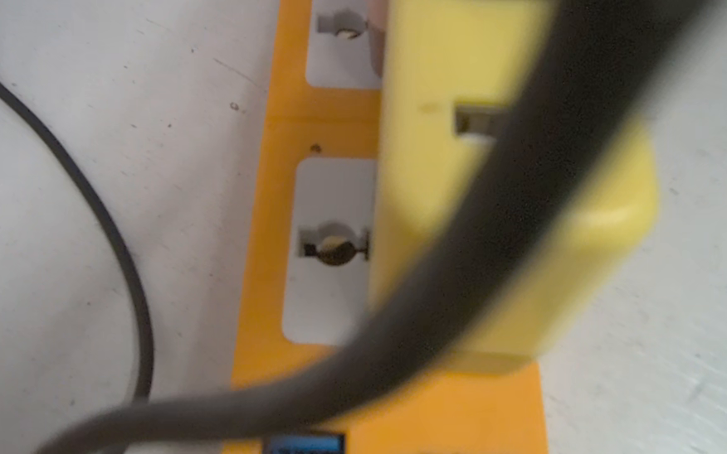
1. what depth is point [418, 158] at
approximately 6.8 centimeters
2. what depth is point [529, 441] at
approximately 9.9 centimeters
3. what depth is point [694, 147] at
approximately 15.9 centimeters
